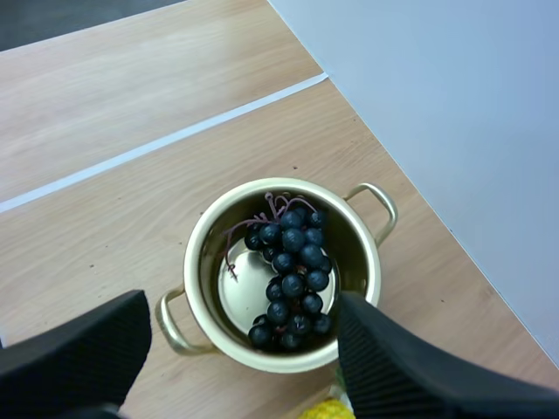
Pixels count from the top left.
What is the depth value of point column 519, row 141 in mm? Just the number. 269
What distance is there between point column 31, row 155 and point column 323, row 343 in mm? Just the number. 379
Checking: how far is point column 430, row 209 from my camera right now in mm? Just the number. 399
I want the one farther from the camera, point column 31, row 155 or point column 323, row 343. point column 31, row 155
